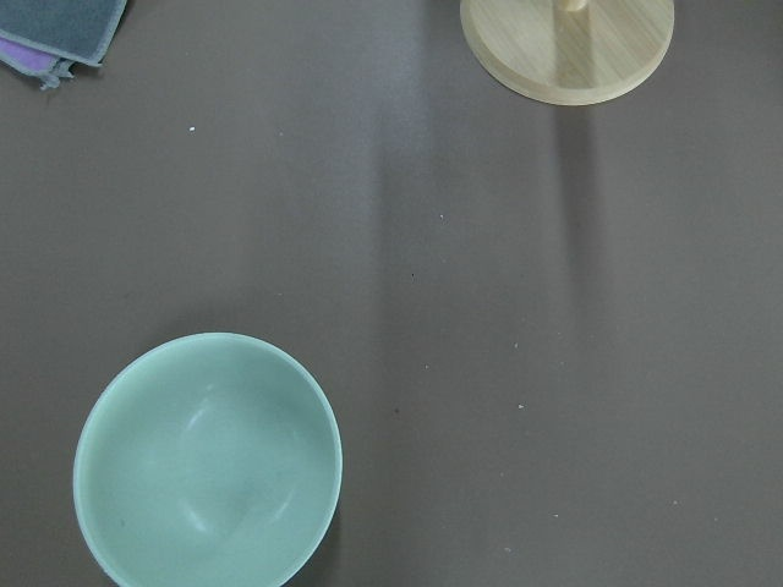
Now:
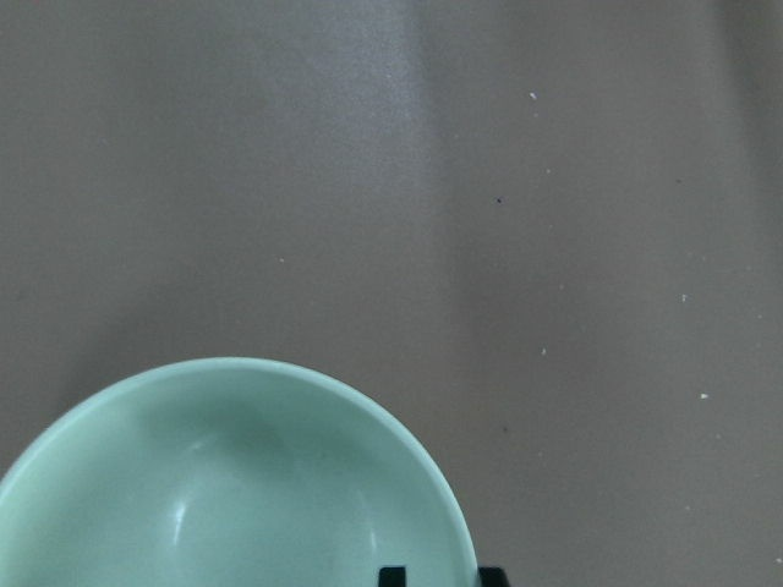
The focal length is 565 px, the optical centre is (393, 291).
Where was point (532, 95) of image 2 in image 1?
[442, 217]
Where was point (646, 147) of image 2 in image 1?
[505, 254]
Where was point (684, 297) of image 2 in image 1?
[516, 346]
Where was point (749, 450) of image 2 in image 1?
[545, 444]
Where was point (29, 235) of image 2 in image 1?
[137, 261]
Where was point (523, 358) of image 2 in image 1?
[413, 370]
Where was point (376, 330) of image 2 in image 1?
[328, 342]
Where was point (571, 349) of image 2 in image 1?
[444, 368]
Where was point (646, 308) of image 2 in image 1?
[492, 349]
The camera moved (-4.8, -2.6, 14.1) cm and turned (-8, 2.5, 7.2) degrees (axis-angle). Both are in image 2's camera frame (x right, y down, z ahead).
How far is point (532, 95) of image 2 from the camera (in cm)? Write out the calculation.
In image 1: (442, 217)
Lens distortion: small
With the camera's turn undone = (442, 217) rotated by (8, -2.5, -7.2) degrees = (403, 131)
Parallax in x = 403 - 532 = -129 px
Pixels from centre = 403 - 393 = 10 px
Depth = (focal length * move right - pixels from centre * move ahead) / parallax = (565 * (-4.8) - 10 * 14.1) / (-129) = (-2712 - 141) / (-129) = -2853 / (-129) = 22.1 cm
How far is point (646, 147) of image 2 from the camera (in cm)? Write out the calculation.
In image 1: (505, 254)
Lens distortion: small
With the camera's turn undone = (505, 254) rotated by (8, -2.5, -7.2) degrees = (471, 162)
Parallax in x = 471 - 646 = -175 px
Pixels from centre = 471 - 393 = 78 px
Depth = (focal length * move right - pixels from centre * move ahead) / parallax = (565 * (-4.8) - 78 * 14.1) / (-175) = (-2712 - 1099.8) / (-175) = -3811.8 / (-175) = 21.8 cm
